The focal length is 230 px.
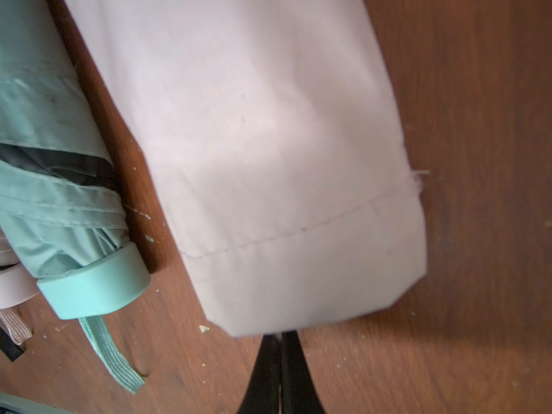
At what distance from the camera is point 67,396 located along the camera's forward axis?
0.223m

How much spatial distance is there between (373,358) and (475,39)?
4.39 inches

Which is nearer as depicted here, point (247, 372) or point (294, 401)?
point (294, 401)

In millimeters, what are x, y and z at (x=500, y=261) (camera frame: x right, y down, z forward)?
(73, 16, 73)

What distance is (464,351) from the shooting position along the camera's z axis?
8.6 cm

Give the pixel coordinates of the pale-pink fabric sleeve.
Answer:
(266,161)

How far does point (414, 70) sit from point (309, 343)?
109mm

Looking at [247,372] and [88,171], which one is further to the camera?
[247,372]

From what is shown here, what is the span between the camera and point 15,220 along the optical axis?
10.1cm

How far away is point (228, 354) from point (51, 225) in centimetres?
10.1

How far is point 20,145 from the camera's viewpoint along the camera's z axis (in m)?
0.089

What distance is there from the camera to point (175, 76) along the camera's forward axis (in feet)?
0.217

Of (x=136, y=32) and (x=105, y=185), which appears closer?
(x=136, y=32)

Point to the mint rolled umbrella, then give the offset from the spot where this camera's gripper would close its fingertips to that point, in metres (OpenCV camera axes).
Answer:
[52, 180], offset (-0.092, -0.059, -0.002)

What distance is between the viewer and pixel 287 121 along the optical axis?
0.204 ft

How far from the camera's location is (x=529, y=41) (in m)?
0.056

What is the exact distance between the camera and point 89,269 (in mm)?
105

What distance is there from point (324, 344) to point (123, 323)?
132mm

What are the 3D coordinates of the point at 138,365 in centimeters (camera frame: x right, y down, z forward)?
(-9.5, 10.3, 16.6)
